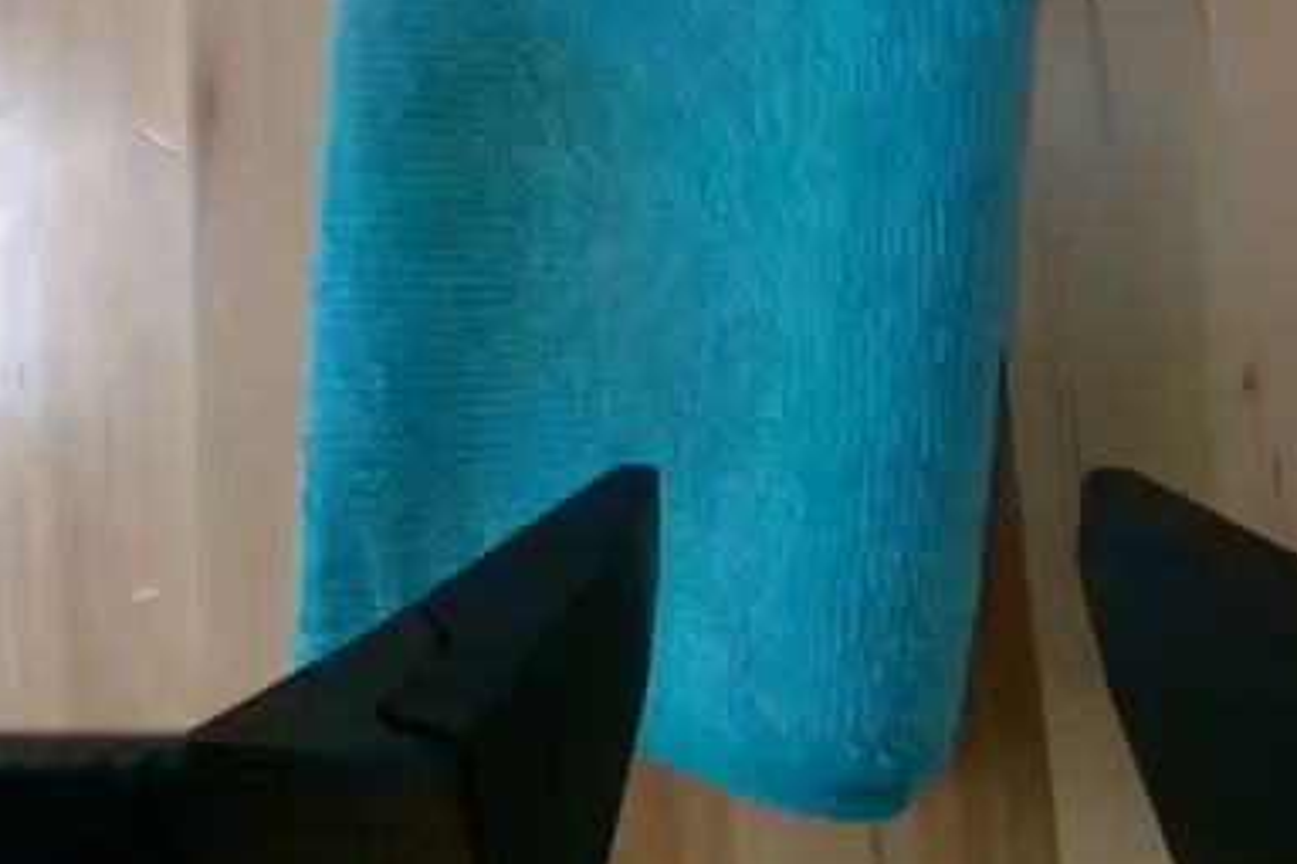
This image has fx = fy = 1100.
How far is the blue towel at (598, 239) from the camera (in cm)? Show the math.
Real size: about 9.8 cm
Edge pixels: (319, 218), (1011, 270)
Size in pixels = sqrt((1011 - 319)^2 + (270 - 218)^2) = 694 px
Distance = focal length * real size / size in pixels = 1100 * 9.8 / 694 = 15.5 cm
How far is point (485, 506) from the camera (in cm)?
15.2
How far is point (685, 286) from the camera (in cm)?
14.8
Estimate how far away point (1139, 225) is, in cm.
15.0
